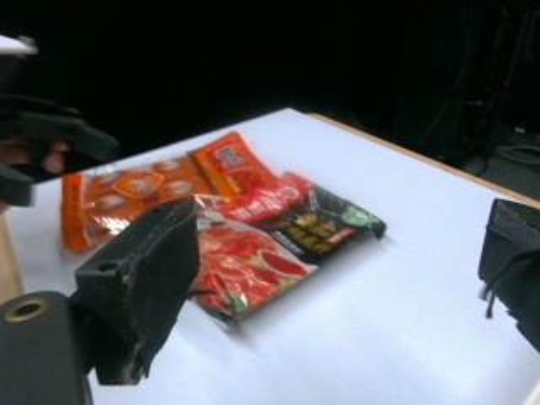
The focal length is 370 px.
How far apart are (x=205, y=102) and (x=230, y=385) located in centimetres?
118.5

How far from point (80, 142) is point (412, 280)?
335 millimetres

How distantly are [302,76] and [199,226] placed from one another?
134.2 centimetres

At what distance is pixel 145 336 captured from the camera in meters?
0.08

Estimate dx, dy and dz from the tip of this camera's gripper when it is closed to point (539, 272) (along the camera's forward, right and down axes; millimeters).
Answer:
(-39, 38, 6)

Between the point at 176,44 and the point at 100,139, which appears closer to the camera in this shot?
the point at 100,139

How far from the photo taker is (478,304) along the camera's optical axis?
30.5cm

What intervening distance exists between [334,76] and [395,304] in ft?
4.71

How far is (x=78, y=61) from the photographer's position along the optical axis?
1050 mm

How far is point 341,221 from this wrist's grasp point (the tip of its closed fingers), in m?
0.28

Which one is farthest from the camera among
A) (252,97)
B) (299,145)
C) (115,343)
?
(252,97)

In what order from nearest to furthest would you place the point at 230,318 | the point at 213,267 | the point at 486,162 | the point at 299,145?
the point at 230,318 < the point at 213,267 < the point at 299,145 < the point at 486,162

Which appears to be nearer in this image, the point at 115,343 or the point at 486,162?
the point at 115,343

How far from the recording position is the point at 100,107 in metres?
1.13

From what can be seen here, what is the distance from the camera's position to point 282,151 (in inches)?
23.00

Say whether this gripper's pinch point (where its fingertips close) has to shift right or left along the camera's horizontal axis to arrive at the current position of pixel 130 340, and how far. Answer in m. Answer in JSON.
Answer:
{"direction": "left", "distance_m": 0.045}

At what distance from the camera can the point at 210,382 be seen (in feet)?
0.90

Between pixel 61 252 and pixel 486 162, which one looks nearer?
pixel 61 252

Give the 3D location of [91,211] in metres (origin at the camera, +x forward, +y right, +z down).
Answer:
(0.440, -0.204, 0.011)

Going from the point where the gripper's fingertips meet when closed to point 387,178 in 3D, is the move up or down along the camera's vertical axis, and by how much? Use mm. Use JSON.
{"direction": "up", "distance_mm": 42}

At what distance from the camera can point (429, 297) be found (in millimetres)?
318

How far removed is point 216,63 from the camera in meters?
1.29

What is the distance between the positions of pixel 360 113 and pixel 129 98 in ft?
3.37

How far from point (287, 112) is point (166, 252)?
0.67 m

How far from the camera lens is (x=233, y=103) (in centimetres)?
140.8

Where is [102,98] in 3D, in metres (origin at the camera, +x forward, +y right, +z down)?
(1.121, -0.491, -0.306)

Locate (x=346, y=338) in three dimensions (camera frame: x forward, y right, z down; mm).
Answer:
(292, 63, 110)
